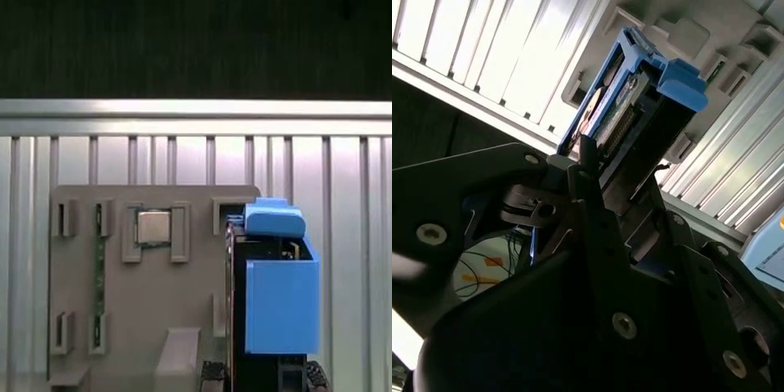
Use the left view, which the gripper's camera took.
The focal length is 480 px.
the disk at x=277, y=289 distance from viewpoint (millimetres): 120
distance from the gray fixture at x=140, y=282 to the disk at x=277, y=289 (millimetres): 368
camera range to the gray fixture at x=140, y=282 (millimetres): 475
